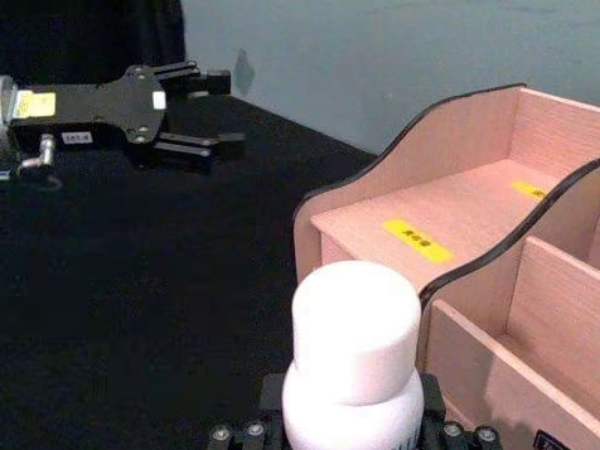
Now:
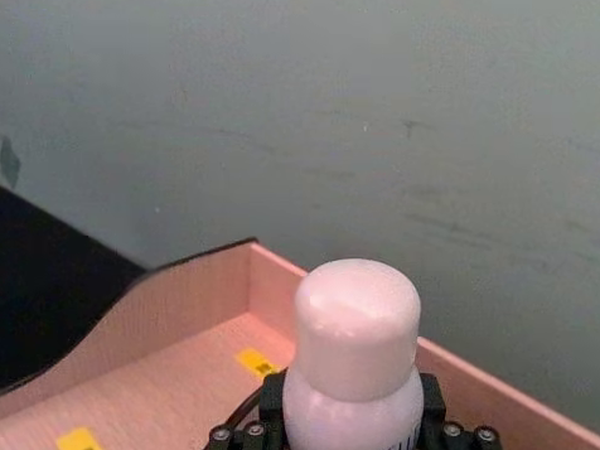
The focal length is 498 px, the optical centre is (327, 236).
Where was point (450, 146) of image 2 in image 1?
out of view
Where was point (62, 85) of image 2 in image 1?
out of view
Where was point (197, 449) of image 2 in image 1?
[500, 235]
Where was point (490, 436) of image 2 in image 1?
on the gripper
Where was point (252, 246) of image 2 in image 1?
[521, 89]
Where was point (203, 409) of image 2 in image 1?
[493, 215]
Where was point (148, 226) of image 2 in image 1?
[379, 112]
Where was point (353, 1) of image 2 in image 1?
out of view
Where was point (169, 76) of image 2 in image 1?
out of view
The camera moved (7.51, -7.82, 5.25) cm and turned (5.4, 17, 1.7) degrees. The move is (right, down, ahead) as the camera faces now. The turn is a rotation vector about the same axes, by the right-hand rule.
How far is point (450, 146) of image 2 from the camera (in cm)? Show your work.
Same point in image 1: out of view, so can't triangulate
Estimated depth ≈ 30.4 cm
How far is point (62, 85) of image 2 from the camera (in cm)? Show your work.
Same point in image 1: out of view, so can't triangulate
Estimated depth ≈ 55.3 cm
